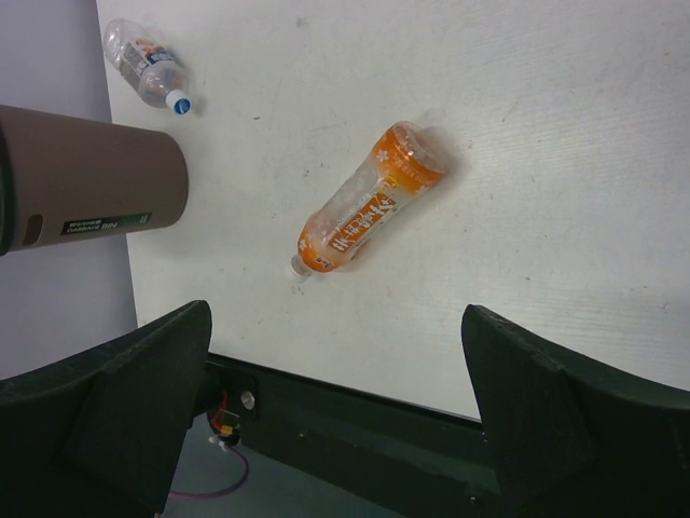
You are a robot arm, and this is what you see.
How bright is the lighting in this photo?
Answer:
Rather dim
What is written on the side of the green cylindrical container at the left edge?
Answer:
The container is brown rather than green, and its dark label includes the word BIN.
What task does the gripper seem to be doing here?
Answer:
Picking up empty bottles, perhaps to bin them
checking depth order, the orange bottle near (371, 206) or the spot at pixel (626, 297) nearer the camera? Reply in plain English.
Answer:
Going with the spot at pixel (626, 297).
